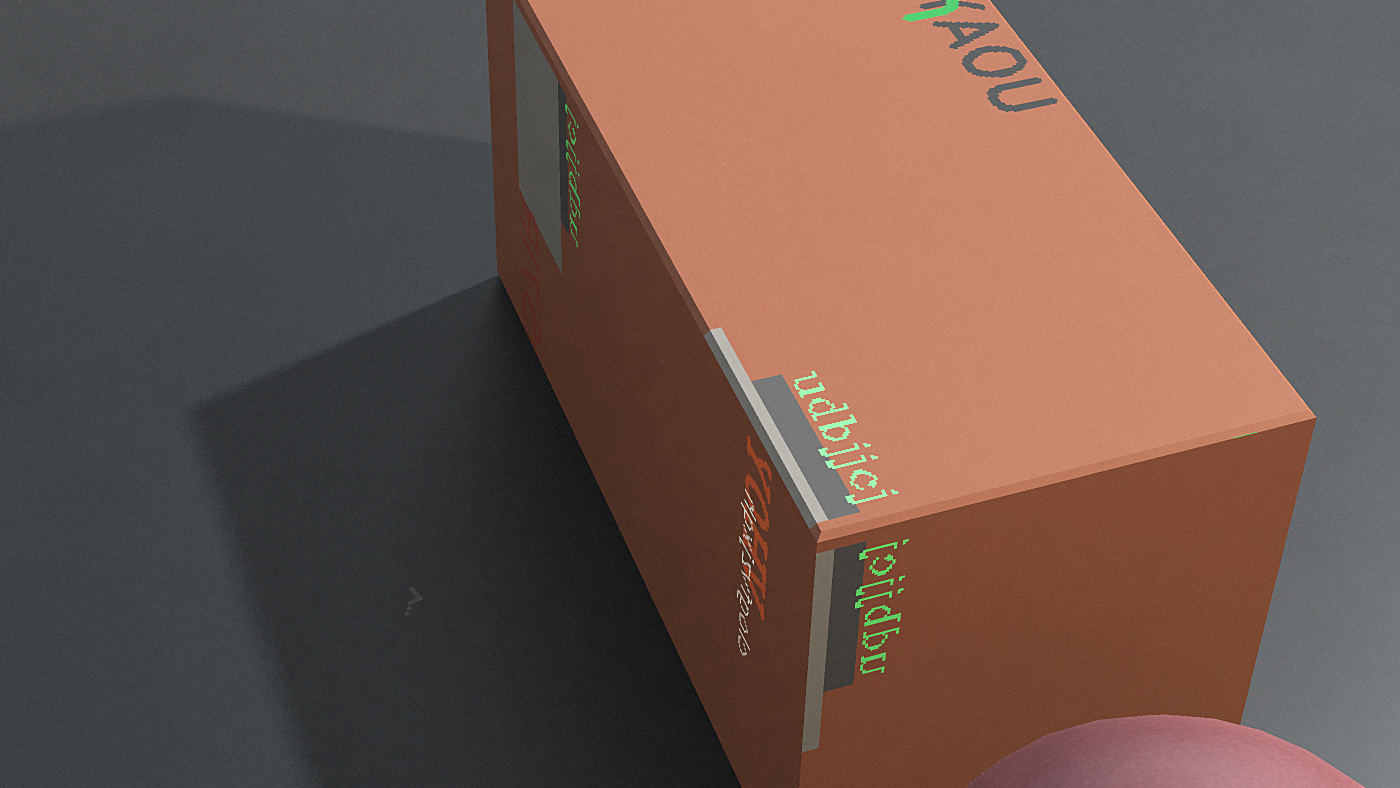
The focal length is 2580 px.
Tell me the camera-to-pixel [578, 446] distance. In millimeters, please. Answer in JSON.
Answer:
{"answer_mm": 393}
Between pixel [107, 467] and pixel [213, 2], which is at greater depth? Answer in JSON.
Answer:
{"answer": "pixel [213, 2]"}
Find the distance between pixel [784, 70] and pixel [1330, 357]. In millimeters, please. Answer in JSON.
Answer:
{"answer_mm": 113}
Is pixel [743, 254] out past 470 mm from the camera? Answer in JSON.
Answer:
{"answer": false}
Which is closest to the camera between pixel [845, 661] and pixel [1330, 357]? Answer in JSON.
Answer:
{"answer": "pixel [845, 661]"}
